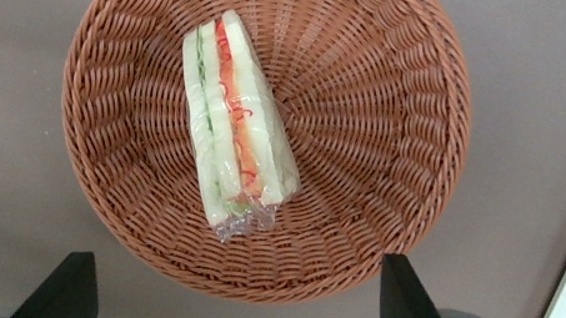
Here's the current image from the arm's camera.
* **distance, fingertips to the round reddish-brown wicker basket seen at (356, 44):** 23.9 cm
